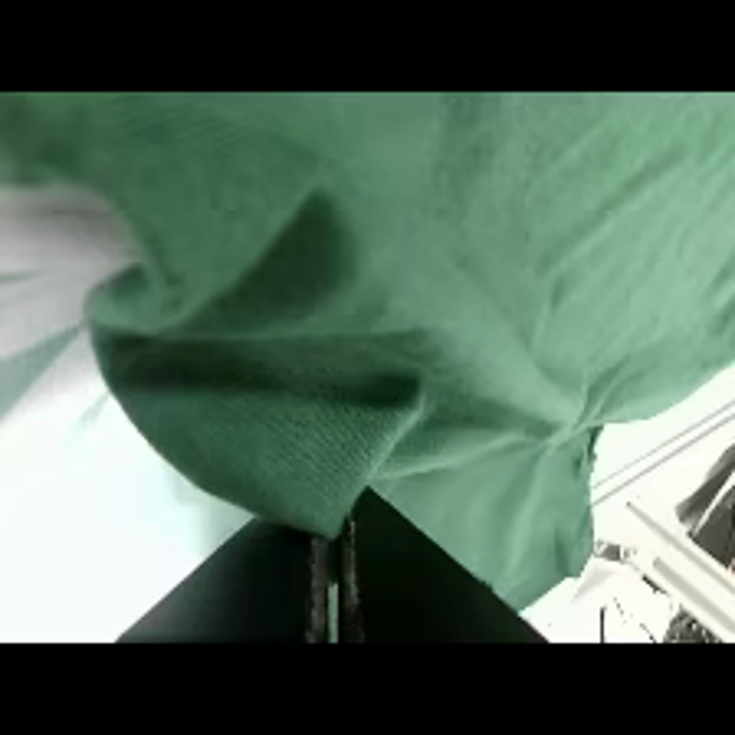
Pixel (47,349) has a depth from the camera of 13 cm.
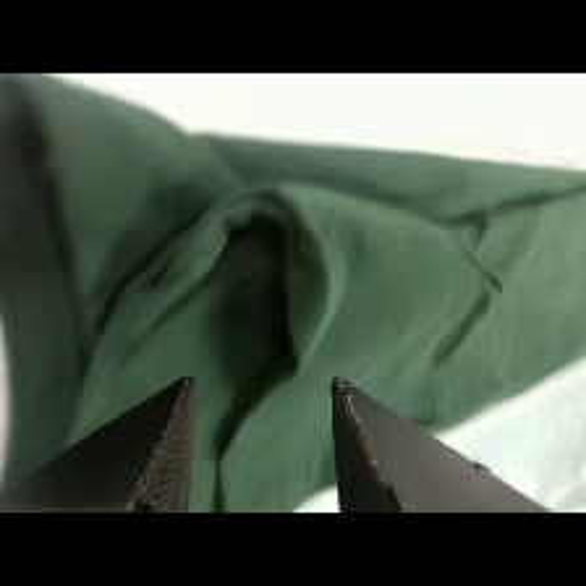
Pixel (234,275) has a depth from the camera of 25 cm.
